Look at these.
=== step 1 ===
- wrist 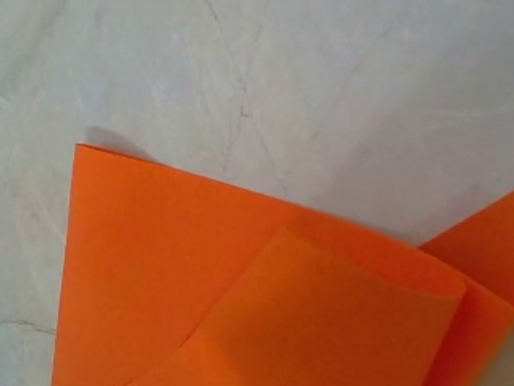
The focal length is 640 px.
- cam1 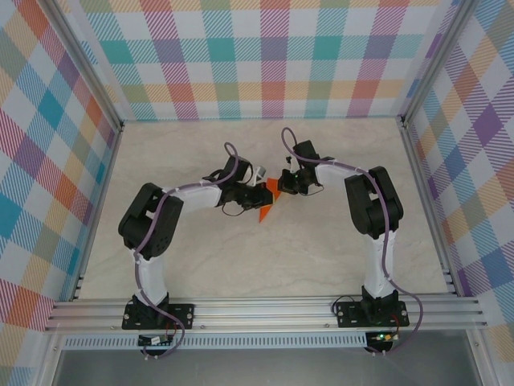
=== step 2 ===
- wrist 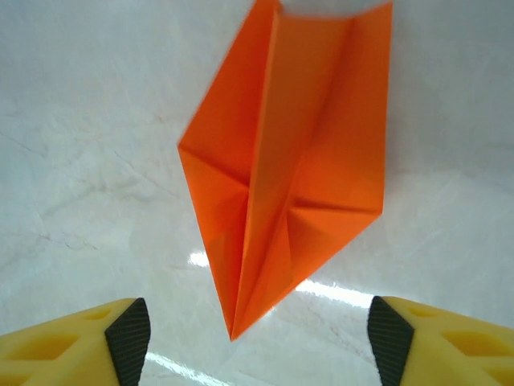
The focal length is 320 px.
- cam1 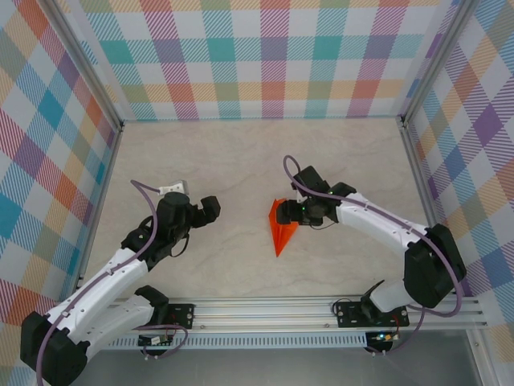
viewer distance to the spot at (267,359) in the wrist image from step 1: 8 centimeters
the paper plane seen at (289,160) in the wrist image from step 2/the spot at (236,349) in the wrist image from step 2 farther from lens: the spot at (236,349) in the wrist image from step 2
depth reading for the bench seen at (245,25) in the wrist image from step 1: 9 centimeters
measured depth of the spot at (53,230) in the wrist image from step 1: 11 centimeters
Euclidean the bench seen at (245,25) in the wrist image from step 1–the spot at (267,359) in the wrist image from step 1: 4 centimeters
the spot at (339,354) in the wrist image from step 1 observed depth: 8 centimeters
